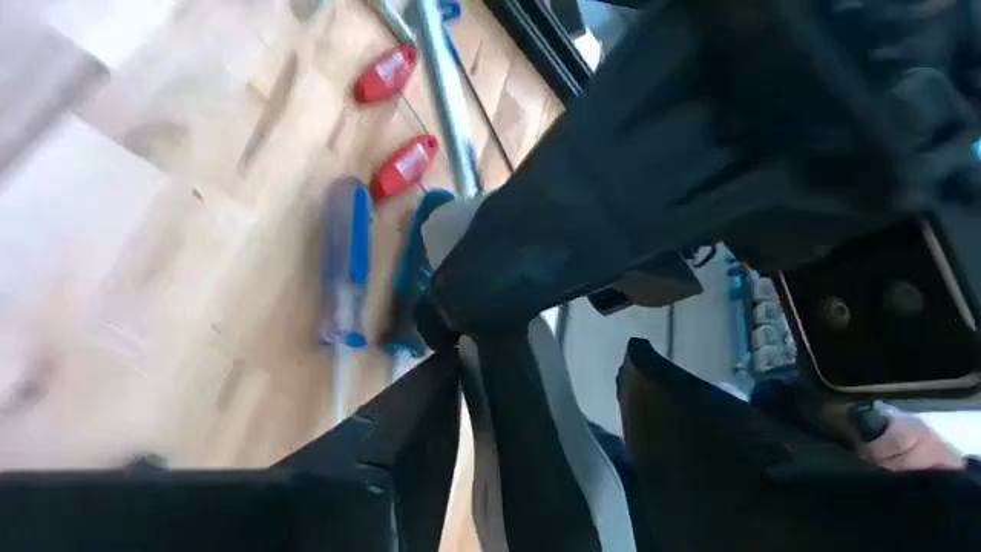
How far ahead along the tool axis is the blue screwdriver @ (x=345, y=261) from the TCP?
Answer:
Approximately 17.6 centimetres.
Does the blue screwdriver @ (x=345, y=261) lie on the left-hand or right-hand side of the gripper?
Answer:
Left.
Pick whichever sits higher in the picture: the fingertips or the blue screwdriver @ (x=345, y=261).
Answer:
The blue screwdriver @ (x=345, y=261).
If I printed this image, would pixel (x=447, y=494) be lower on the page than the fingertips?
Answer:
Yes.
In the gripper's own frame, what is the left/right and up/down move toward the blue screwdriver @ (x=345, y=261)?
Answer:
9.6 centimetres left; 3.2 centimetres down.
